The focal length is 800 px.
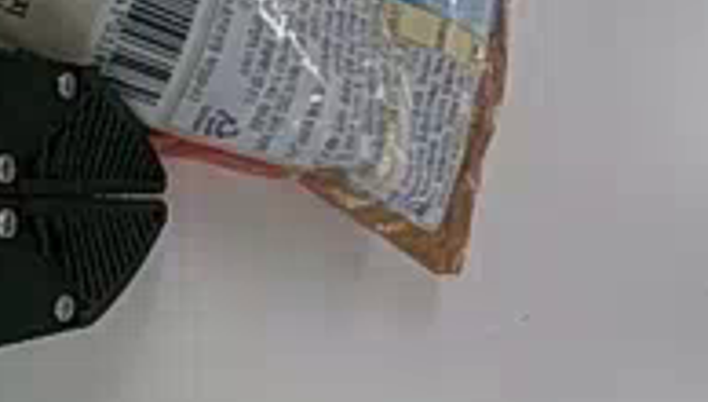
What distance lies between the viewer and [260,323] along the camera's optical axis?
24.5cm

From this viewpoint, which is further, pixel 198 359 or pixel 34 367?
pixel 198 359

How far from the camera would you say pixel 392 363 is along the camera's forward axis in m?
0.276

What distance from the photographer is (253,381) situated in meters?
0.243

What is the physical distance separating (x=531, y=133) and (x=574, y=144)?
3.0 cm

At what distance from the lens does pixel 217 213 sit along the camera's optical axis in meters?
0.237

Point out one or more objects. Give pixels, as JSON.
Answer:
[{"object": "bag", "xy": [264, 27]}]

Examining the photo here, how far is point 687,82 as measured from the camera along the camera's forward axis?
15.83 inches

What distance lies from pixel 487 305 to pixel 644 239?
0.367 feet

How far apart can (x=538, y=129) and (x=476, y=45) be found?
0.296 feet

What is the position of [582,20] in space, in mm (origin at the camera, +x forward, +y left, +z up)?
(348, -102, 81)

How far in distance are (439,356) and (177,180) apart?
11.9 cm

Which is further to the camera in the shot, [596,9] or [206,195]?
[596,9]

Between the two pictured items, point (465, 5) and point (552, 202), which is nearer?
point (465, 5)

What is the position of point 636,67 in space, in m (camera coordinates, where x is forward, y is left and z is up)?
(0.374, -0.137, 0.065)

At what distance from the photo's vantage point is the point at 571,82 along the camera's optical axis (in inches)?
13.49

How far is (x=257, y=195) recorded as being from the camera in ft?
0.806

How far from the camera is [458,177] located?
0.816 ft
